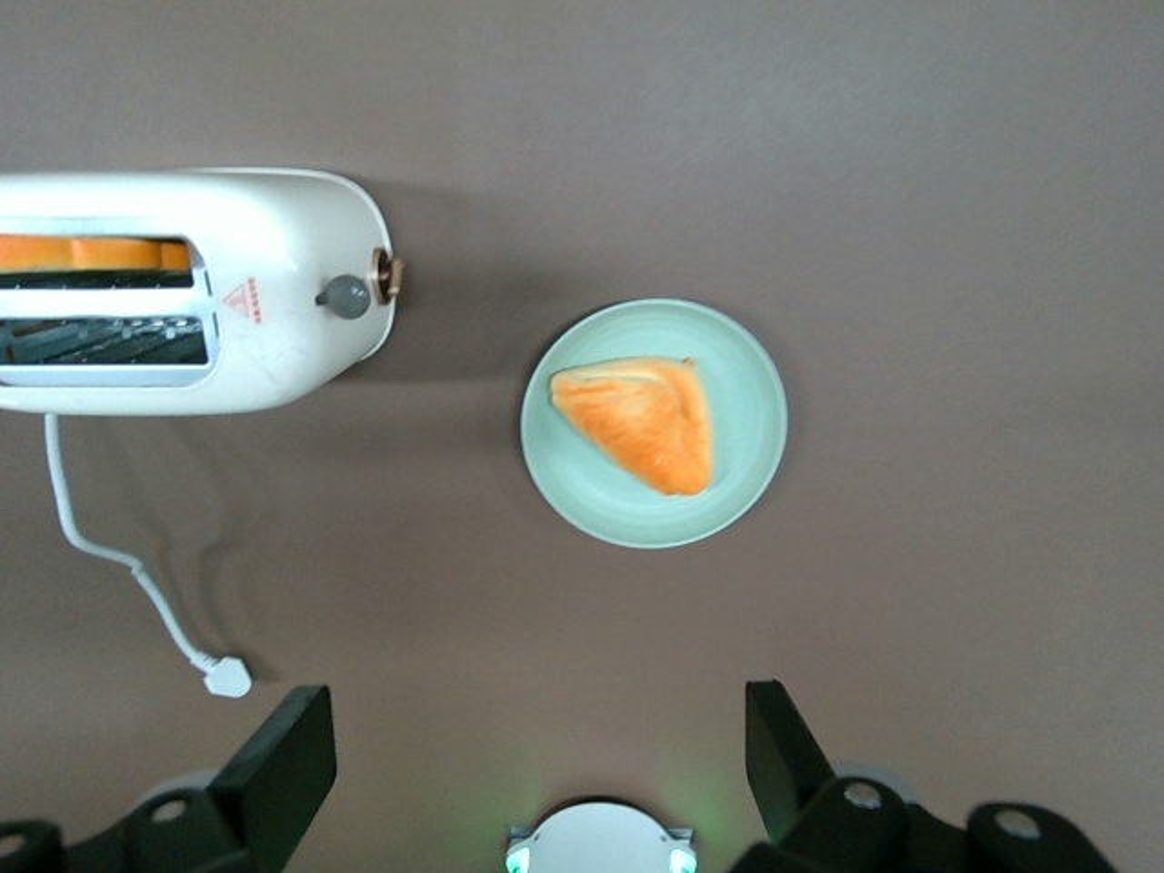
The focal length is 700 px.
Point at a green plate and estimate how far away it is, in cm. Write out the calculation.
Pixel: (744, 366)
Edges: (521, 423), (788, 423)
Size in pixels = 788 - 521 = 267 px
Real size ≈ 20.3 cm
Distance = focal length * real size / size in pixels = 700 * 20.3 / 267 = 53.2 cm
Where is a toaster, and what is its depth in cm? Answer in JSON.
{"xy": [273, 346], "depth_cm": 37.2}
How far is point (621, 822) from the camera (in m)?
0.664
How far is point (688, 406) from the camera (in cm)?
51.9
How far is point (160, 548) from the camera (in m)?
0.600
